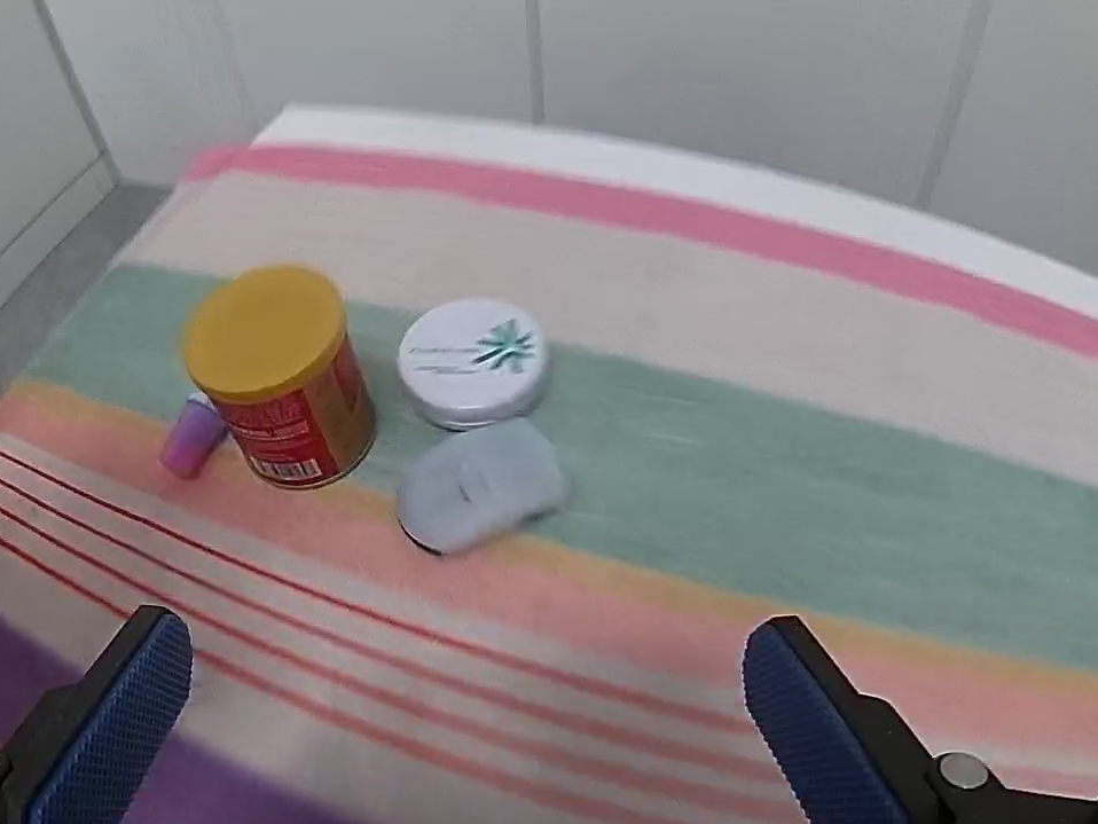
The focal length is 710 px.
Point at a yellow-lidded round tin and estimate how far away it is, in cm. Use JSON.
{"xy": [265, 346], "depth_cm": 21.4}
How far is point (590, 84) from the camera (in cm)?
72.0
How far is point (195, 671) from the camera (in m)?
0.215
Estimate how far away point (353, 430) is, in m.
0.245
